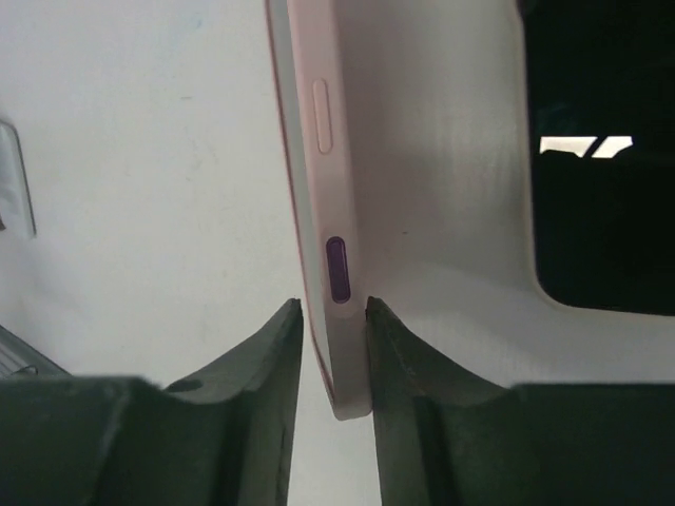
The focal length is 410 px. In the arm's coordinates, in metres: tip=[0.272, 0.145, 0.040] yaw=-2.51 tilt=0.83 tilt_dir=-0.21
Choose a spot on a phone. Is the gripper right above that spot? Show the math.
Phone: pixel (303, 26)
Where the gripper would land: (378, 283)
Error right in the image ≈ 0.008 m, after correcting for the viewing angle (in raw pixels, the point is left of the landing spot)
Error up in the image ≈ 0.086 m
Image right, in the arm's axes = (cos(yaw), sin(yaw)) = (cos(-2.51), sin(-2.51)) = (-0.807, -0.590)
Image up, in the arm's axes = (-sin(yaw), cos(yaw)) = (0.590, -0.807)
Move = error right × image right + error up × image up = 0.008 × (-0.807, -0.590) + 0.086 × (0.590, -0.807) = (0.044, -0.074) m
New position = tip + move = (0.272, 0.145) + (0.044, -0.074) = (0.316, 0.071) m
Length of the move = √(0.044² + (-0.074)²) = 0.086 m
Lined up (within 0.02 m)? 0.086 ≥ 0.02, so no
